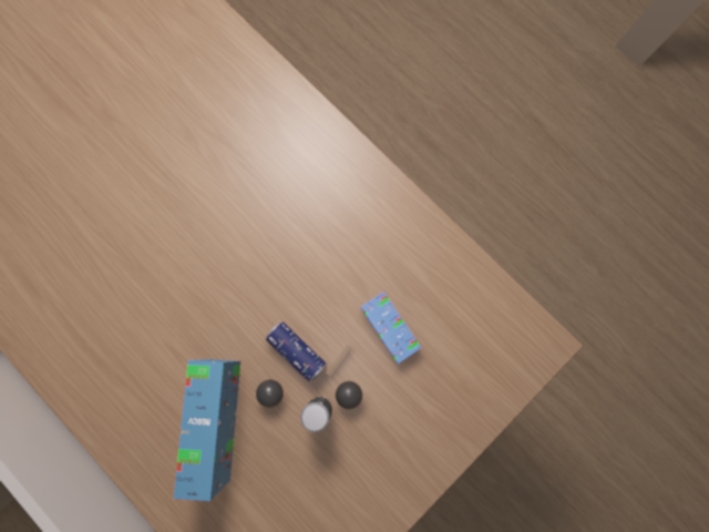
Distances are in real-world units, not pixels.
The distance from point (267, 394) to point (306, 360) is 10.0 cm.
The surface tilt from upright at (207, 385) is 90°.
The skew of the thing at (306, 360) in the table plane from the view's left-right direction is 43°.
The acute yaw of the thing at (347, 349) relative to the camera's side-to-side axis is 53°.
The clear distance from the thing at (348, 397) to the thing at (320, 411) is 1.4 cm.
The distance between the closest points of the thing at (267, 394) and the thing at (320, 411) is 5.2 cm.
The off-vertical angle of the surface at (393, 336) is 90°.
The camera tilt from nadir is 9°.
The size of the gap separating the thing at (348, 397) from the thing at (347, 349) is 2.7 cm.
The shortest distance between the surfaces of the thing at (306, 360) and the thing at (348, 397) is 4.5 cm.
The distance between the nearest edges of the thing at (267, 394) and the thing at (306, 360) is 4.2 cm.
